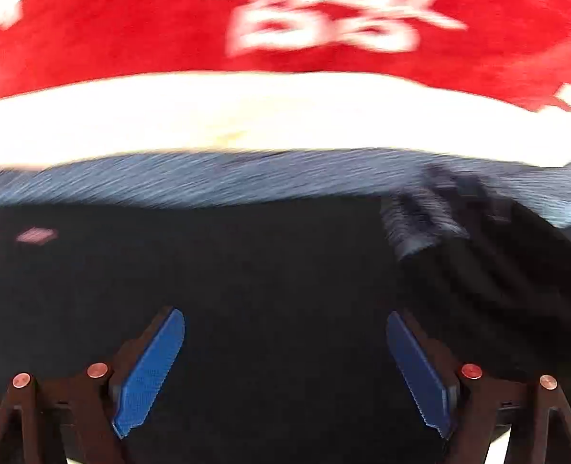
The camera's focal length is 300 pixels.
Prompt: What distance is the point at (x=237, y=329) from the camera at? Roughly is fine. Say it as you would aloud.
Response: Nineteen centimetres

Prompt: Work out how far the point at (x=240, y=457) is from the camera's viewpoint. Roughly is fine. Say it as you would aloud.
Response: Fifteen centimetres

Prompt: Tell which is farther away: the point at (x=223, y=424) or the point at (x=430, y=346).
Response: The point at (x=223, y=424)

